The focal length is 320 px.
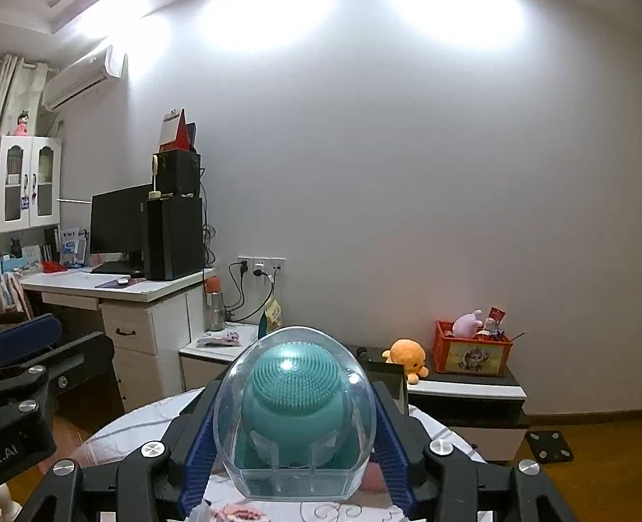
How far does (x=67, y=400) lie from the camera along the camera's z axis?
1.289 metres

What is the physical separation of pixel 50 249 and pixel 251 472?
2.638 m

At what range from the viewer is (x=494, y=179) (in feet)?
4.107

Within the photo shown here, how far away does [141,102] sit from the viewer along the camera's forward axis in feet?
5.065

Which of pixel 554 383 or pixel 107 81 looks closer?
pixel 554 383

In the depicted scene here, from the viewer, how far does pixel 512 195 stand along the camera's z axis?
124.4 centimetres

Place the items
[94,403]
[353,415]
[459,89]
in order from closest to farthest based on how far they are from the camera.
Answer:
[353,415], [459,89], [94,403]

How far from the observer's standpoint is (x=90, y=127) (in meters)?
1.653

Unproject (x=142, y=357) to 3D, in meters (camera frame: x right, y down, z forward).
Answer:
(-0.716, 0.369, 1.082)

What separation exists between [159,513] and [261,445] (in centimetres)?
4.3

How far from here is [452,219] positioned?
4.314ft

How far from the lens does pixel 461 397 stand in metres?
1.016

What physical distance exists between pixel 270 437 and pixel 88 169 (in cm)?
235.2

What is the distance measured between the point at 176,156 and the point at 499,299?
1.580 m

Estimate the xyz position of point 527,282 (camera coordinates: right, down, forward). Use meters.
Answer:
(0.978, 0.064, 1.272)

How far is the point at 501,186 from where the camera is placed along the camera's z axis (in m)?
1.248

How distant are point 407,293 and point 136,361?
1.210 m

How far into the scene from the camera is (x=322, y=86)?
1.343 meters

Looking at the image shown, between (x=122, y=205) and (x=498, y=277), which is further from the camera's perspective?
(x=122, y=205)

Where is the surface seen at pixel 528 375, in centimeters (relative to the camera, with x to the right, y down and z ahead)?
(109.0, 53.2, 130.4)

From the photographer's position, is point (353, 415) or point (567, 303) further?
point (567, 303)

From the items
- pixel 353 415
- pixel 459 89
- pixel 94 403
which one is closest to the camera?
pixel 353 415

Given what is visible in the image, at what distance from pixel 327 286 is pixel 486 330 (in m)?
0.762
